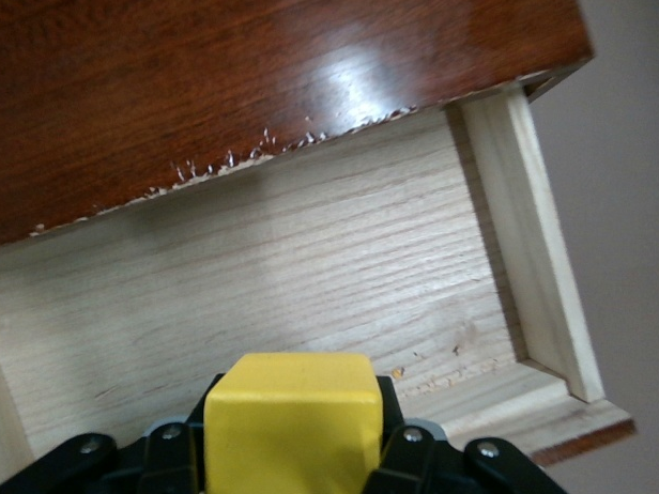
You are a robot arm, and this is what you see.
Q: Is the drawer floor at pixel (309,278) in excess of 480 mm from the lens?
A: no
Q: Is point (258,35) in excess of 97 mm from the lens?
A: yes
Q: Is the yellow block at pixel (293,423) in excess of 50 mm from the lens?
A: yes
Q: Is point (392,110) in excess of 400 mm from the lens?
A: no
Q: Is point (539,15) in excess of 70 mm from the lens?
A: yes
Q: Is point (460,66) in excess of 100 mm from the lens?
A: yes
